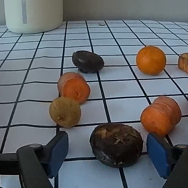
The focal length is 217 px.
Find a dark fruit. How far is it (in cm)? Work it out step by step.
Pixel: (117, 144)
Endpoints: (89, 139), (142, 151)
Apparent size = √((142 - 89)² + (151 - 139)²) = 54 px
Physical size ≈ 3.8 cm
Depth = focal length · physical size / apparent size = 217 · 3.8 / 54 = 15.3 cm
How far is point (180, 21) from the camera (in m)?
0.585
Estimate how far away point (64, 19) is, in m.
0.532
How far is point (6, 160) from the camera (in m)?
0.087
